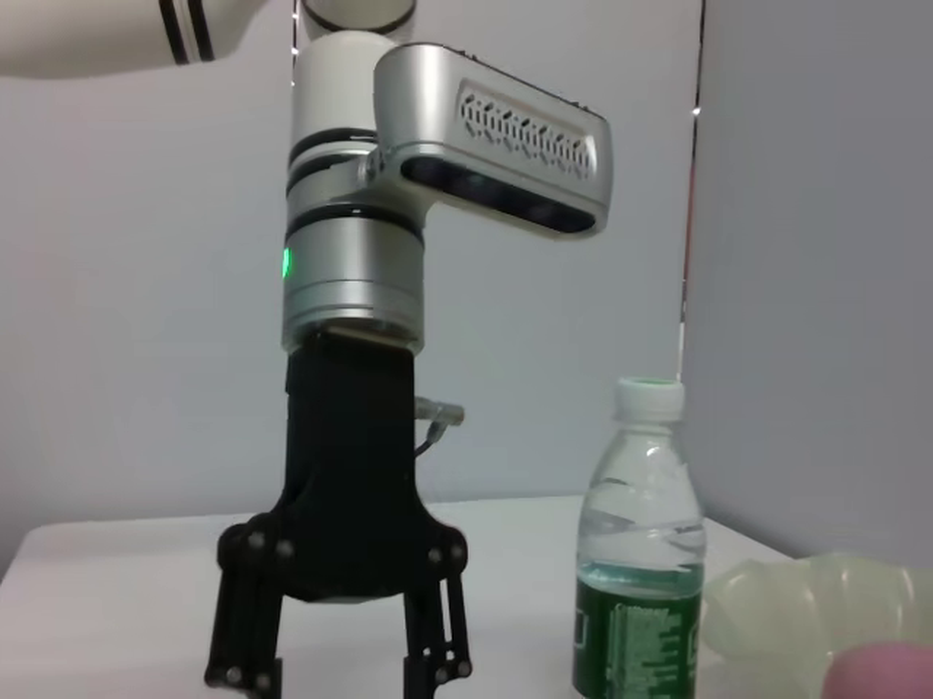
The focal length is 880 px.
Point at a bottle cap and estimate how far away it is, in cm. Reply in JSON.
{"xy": [643, 399], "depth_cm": 40.6}
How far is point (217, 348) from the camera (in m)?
0.80
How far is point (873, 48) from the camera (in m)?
0.67
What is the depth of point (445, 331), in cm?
85.6
